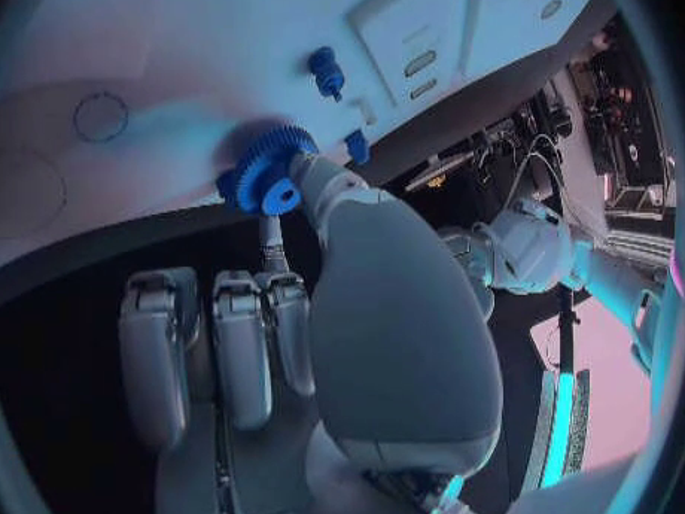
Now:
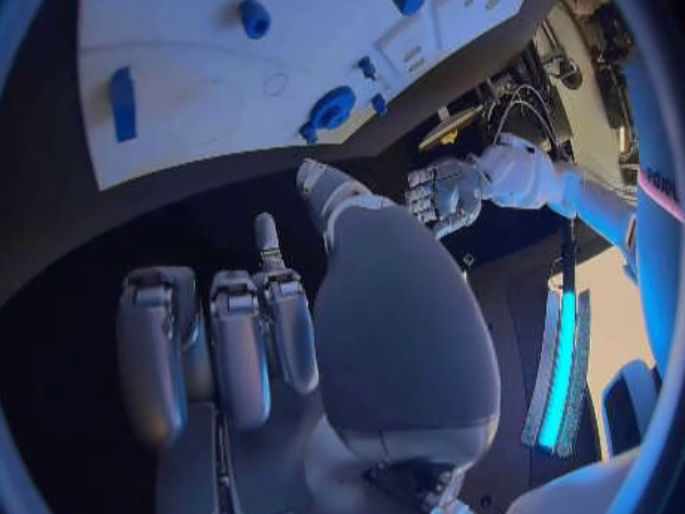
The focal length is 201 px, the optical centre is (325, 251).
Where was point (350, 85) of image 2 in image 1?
[299, 111]
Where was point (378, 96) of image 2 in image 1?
[357, 133]
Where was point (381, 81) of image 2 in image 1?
[363, 108]
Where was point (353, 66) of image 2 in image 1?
[300, 65]
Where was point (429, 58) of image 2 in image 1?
[443, 82]
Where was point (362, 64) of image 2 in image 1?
[317, 63]
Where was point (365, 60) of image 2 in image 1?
[324, 55]
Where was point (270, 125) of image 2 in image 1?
[147, 186]
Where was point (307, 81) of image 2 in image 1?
[183, 102]
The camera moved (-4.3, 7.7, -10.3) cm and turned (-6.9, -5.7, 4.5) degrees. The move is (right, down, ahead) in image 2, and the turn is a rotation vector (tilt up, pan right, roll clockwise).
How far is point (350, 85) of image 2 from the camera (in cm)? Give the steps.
Match in image 1: (299, 111)
Lens distortion: too large to triangulate
Depth by eye ≈ 21.3 cm
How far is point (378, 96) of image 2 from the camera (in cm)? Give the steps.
Match in image 1: (357, 133)
Lens distortion: too large to triangulate
Depth by eye ≈ 26.5 cm
